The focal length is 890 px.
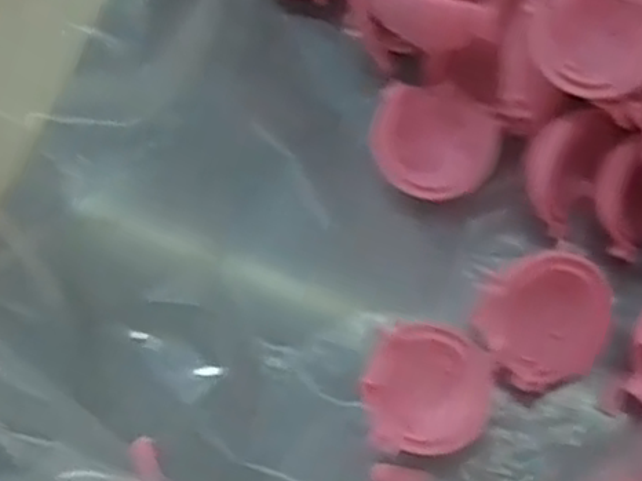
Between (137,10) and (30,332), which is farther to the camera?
(137,10)

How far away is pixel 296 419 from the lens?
0.699ft

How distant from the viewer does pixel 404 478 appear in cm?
20.5

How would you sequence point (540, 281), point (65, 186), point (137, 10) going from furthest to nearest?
point (137, 10), point (65, 186), point (540, 281)

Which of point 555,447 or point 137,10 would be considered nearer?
point 555,447

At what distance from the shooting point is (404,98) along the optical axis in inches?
8.72

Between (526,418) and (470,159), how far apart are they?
6.5 cm

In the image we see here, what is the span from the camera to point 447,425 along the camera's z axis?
0.199 meters

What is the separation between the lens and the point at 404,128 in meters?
0.221

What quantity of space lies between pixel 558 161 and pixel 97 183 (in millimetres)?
107

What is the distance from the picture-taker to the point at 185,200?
217 millimetres

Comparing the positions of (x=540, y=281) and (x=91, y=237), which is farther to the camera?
(x=91, y=237)

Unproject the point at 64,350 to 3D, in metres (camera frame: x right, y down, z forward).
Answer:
(-0.058, 0.026, 0.210)

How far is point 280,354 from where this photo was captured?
8.56 inches

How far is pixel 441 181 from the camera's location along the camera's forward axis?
0.218 m

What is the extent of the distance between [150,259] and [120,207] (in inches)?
0.55

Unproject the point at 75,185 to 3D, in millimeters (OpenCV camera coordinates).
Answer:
(-55, -12, 211)

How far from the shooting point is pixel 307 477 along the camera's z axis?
0.676ft

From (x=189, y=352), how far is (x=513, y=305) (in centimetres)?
7.8

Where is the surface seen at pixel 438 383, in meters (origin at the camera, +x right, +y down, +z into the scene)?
(0.027, 0.033, 0.202)

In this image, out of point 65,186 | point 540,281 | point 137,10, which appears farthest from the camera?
point 137,10
